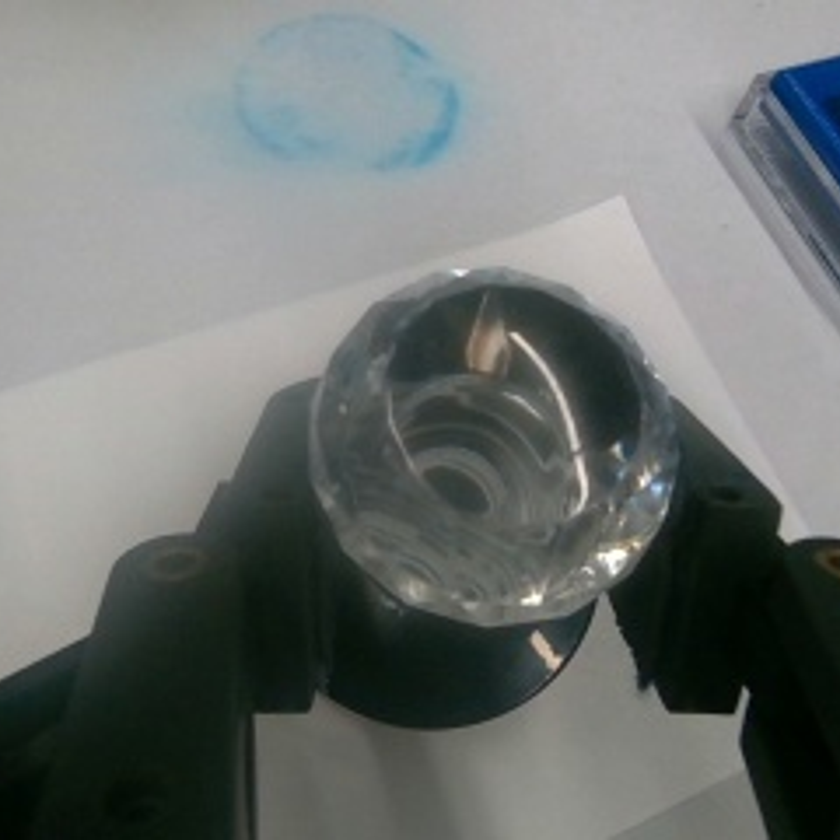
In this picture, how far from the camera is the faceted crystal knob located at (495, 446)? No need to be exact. 4 inches.
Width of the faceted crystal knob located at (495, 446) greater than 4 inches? No.
